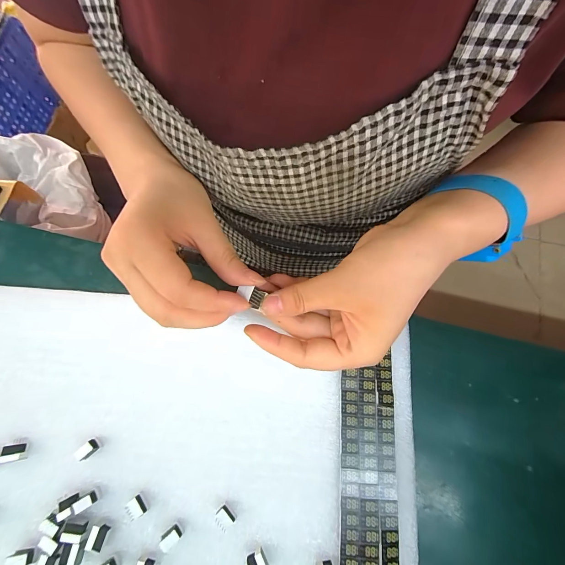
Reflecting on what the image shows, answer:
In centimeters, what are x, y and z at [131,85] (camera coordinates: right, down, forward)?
(-9.9, -12.9, 18.9)

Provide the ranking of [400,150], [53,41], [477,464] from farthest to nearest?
[477,464]
[53,41]
[400,150]

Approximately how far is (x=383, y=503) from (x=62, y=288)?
29.5 centimetres

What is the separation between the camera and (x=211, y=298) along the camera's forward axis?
0.529ft

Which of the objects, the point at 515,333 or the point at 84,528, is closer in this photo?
the point at 84,528

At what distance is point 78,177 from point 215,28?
2.178 feet

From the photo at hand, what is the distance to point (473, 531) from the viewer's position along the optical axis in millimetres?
328

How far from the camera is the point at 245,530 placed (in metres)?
0.189

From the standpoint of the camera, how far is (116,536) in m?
0.183

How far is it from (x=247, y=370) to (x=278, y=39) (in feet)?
0.667

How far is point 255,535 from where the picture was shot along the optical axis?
0.188m

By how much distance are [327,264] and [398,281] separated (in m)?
0.179

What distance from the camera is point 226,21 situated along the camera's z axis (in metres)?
0.139

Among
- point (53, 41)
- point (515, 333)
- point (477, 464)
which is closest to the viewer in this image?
point (53, 41)

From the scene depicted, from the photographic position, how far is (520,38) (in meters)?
0.111

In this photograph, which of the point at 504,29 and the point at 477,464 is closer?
the point at 504,29

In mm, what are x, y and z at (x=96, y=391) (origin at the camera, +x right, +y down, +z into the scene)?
(-139, 82, 214)

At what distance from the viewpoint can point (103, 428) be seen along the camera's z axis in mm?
205

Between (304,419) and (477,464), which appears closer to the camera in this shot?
(304,419)

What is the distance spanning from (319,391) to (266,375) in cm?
4.2

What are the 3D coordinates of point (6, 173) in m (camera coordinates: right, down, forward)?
(-0.663, -0.260, 0.690)

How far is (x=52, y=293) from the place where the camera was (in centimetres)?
23.9

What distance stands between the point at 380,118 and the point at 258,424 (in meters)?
0.203
